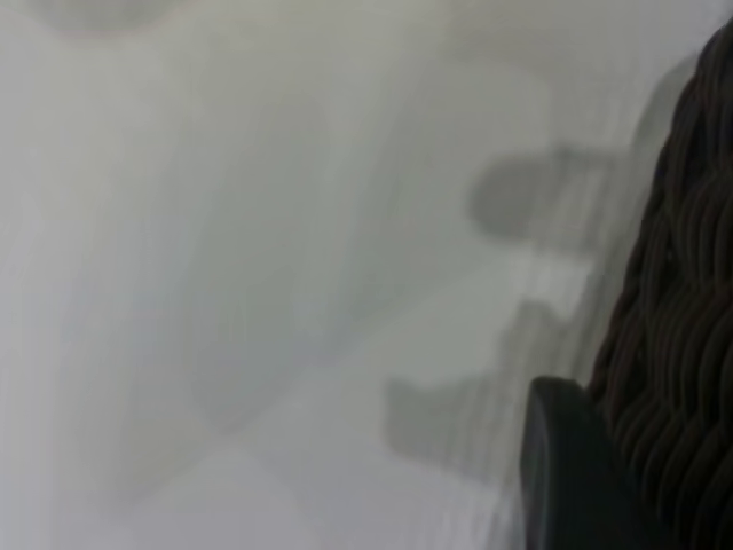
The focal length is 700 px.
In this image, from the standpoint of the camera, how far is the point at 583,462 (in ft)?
0.331

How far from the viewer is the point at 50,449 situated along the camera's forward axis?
0.291m

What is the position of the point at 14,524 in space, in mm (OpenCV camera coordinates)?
(-151, 101, 297)

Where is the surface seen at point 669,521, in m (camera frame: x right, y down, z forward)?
(0.051, 0.041, 0.123)

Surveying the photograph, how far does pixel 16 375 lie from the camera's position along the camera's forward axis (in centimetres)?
29.4

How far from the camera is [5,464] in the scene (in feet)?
0.972

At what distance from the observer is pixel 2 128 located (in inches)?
11.59

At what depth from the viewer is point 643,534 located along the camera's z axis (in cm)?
8.4

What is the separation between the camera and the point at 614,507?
0.295 ft

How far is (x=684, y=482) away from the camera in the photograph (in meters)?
0.117

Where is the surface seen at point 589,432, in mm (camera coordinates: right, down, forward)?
(34, 23, 110)

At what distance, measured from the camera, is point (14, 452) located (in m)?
0.295
